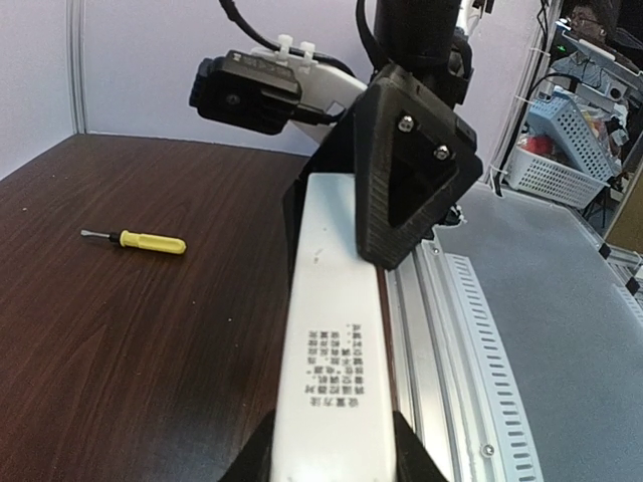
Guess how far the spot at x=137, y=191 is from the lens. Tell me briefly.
The camera is 45.2 centimeters from the spot at x=137, y=191.
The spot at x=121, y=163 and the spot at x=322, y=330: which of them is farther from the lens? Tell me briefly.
The spot at x=121, y=163 is deeper.
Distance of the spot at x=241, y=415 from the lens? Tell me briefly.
The depth is 22.8 centimeters.
